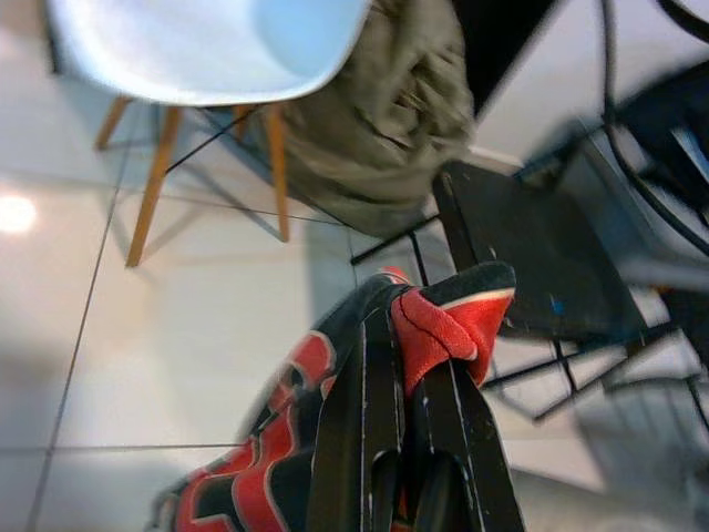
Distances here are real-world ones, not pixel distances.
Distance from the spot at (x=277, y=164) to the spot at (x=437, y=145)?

37.4 cm

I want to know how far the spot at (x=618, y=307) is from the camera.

86.1 cm

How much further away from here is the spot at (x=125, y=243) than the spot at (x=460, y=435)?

85.2 cm

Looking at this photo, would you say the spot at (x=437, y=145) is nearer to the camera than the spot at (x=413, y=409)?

nope

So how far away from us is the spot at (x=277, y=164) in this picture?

98.6 cm

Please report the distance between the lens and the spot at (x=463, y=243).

81.4 cm

